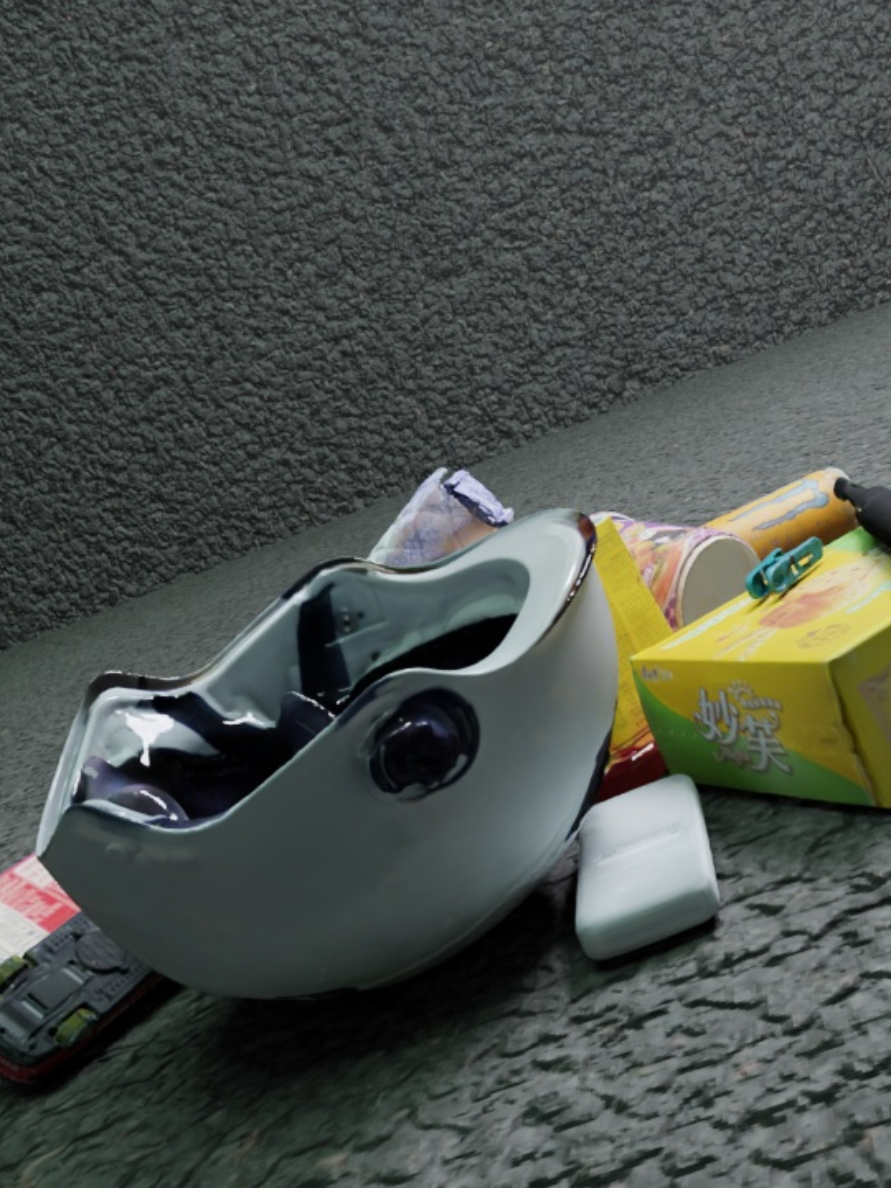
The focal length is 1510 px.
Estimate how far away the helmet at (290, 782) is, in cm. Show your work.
Edge pixels: (41, 863), (601, 584)
Physical size across the view ≈ 26.7 cm
Size in the image = √((601 - 41)² + (863 - 584)²) = 626 px
Distance from the camera = focal length · physical size / size in the image = 1510 · 26.7 / 626 = 64.4 cm
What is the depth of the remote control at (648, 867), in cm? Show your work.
Edge pixels: (648, 784), (648, 946)
Physical size across the view ≈ 6.7 cm
Size in the image = 946 - 784 = 162 px
Distance from the camera = focal length · physical size / size in the image = 1510 · 6.7 / 162 = 62.5 cm
